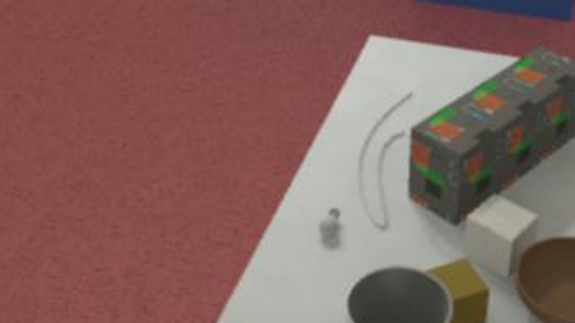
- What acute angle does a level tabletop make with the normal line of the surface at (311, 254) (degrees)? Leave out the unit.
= 90
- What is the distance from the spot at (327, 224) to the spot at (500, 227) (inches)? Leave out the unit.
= 6.9
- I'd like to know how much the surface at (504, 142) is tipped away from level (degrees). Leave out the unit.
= 90
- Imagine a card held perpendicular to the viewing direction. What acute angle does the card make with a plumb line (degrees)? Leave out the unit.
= 38
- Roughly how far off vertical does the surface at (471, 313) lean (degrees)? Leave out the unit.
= 0
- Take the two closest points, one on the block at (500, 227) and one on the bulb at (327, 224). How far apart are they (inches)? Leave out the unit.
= 5.1
